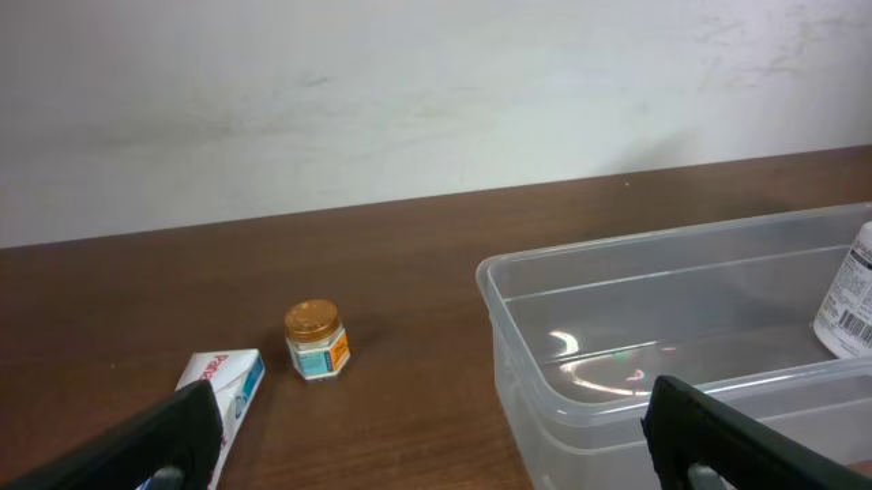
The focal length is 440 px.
Query: As pictured, are the gripper fingers to the left or the right of the jar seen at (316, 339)?
Result: Right.
Query: Tell me: right or left, which direction moves the gripper away from the box seen at (686, 304)?
Result: Left.
Query: Tell me if the fingertips are on the left or right side of the bottle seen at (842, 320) as seen in the image.
Result: Left.
